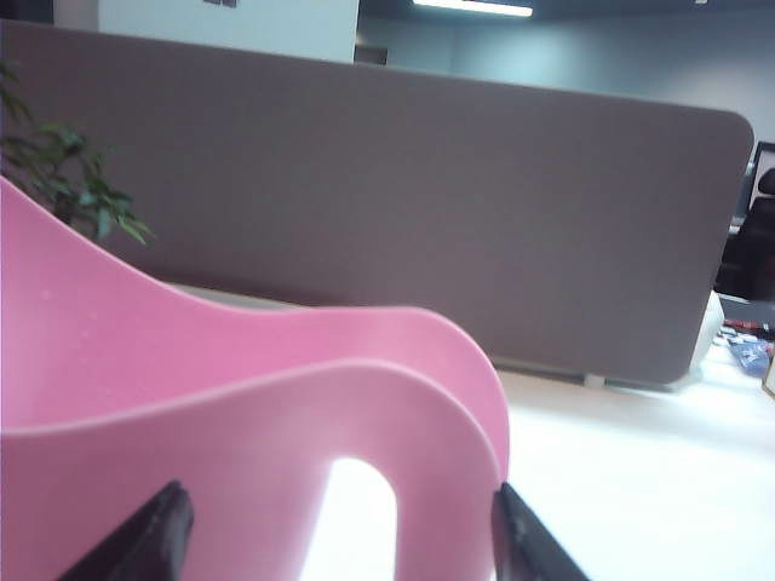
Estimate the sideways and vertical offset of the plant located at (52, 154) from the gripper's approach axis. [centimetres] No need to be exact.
24 cm left / 4 cm down
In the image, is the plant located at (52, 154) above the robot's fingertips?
yes
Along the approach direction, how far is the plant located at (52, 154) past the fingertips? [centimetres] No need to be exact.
32 cm
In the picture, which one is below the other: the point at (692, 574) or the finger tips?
the point at (692, 574)
